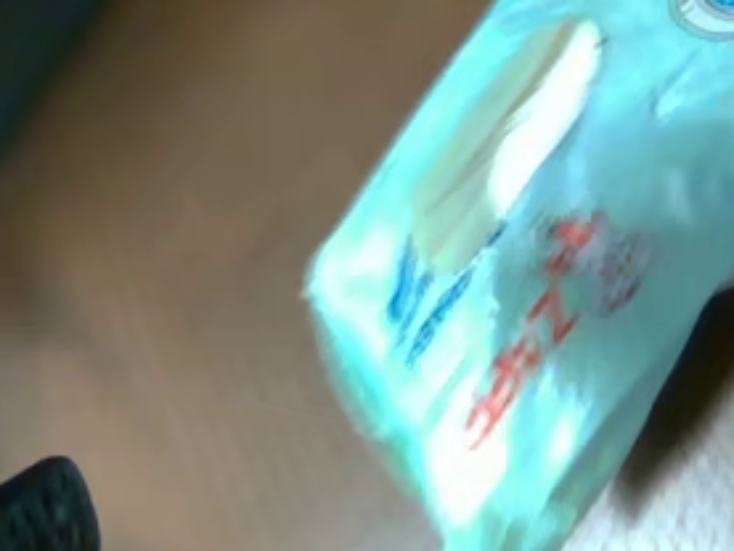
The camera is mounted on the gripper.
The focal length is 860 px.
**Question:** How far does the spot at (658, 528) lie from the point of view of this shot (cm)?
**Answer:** about 14.5 centimeters

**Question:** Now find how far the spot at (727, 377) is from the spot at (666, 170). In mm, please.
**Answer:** about 47 millimeters

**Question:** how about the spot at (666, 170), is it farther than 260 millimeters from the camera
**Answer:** no

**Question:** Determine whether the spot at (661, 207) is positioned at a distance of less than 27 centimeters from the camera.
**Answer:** yes

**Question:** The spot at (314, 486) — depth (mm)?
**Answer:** about 203 millimeters

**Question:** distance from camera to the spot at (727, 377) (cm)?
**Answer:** about 13.7 centimeters

